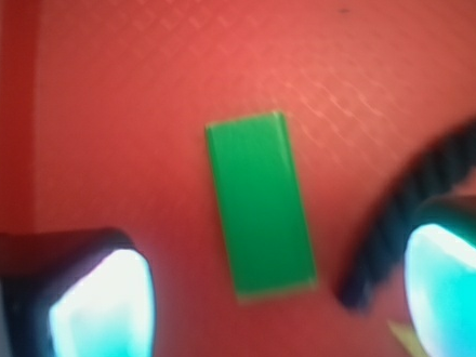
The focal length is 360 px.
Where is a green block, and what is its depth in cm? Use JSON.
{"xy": [258, 188], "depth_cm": 12.2}
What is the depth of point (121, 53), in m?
0.137
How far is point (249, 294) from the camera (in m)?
0.119
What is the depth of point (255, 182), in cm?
12.2
